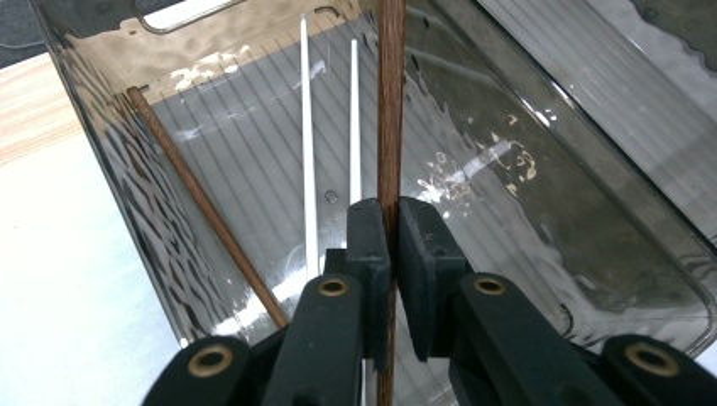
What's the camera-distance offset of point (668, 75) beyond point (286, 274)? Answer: 2.2 in
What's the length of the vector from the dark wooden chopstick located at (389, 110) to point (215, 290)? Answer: 5.5 in
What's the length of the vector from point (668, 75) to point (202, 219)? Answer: 12.4 in
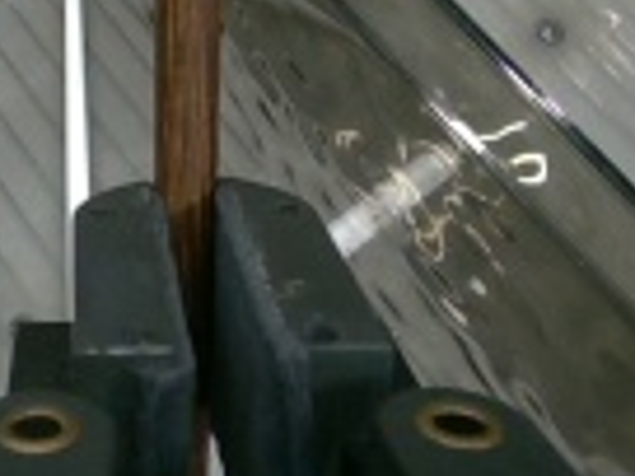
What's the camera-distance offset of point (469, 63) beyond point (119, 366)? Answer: 5.1 in
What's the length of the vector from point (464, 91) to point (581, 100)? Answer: 3.9 in
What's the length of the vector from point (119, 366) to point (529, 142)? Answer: 5.5 in
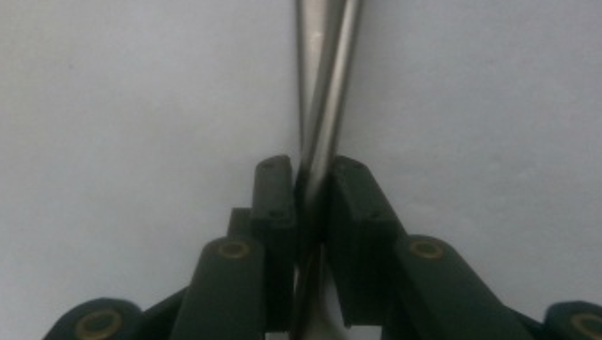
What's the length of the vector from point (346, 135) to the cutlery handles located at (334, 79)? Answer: 0.8 in
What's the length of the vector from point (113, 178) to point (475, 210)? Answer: 4.2 in
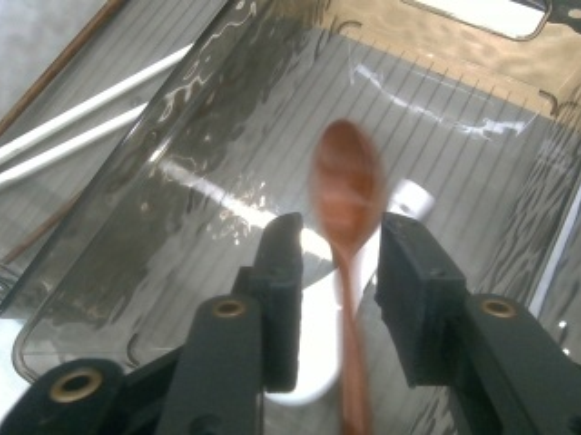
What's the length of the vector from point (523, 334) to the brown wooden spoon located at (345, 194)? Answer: 6.3 in
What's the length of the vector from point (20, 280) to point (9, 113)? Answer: 6.6 in
